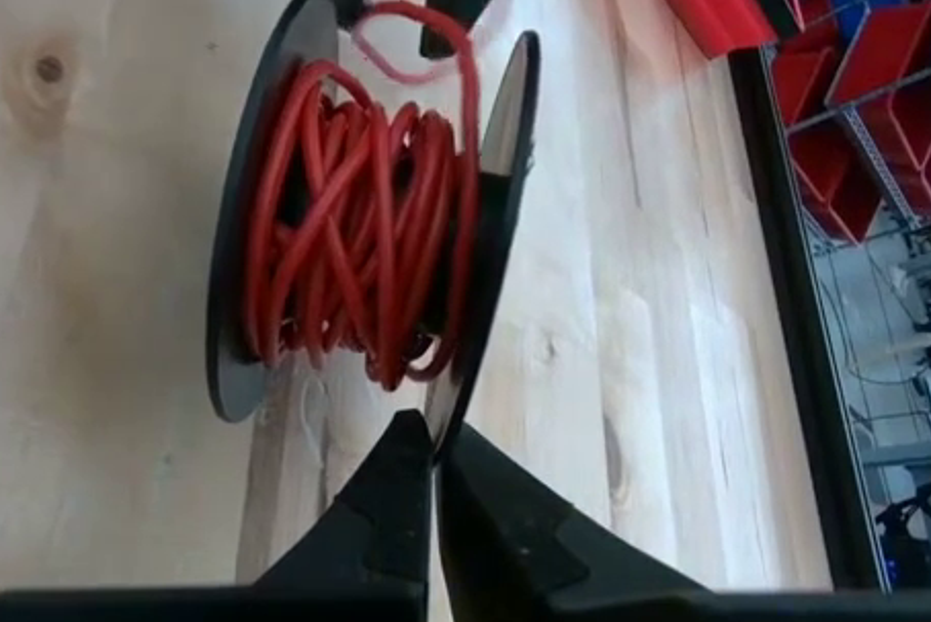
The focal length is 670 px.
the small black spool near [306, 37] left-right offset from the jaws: left: 20 millimeters
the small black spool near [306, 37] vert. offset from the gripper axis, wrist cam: up: 62 millimeters
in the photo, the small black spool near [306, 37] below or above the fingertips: above
